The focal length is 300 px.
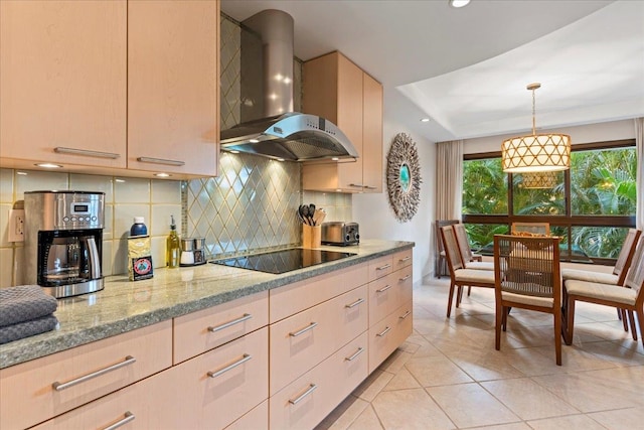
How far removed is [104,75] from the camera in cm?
104

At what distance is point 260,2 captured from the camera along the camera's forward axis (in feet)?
5.70

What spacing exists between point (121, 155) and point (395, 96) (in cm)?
277

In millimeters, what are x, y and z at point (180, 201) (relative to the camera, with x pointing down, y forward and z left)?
(-69, 1613, 748)

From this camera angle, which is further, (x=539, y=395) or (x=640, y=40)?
(x=640, y=40)

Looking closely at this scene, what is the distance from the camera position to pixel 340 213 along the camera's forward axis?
9.76 feet

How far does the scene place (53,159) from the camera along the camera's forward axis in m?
0.95

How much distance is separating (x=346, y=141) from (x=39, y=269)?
1.58m

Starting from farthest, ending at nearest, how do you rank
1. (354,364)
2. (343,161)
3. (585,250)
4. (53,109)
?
(585,250)
(343,161)
(354,364)
(53,109)

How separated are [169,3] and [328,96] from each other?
4.06ft

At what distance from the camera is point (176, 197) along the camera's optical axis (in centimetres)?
160

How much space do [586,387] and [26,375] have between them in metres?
2.87

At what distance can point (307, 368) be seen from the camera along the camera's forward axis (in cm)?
145

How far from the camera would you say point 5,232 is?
1.08 metres

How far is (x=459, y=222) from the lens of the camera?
5.31 meters

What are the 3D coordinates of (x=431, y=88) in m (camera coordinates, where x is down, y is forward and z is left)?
(-1.46, 3.50, -1.25)

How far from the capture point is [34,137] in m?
0.90

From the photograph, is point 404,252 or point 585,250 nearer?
point 404,252

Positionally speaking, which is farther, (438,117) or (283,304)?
(438,117)

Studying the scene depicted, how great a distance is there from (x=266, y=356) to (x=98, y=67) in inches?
47.9

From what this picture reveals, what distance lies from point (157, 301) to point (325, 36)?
1.93m

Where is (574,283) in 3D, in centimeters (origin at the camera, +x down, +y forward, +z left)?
(62, 275, -228)

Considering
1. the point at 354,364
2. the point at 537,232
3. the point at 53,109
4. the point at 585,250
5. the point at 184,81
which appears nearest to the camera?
the point at 53,109
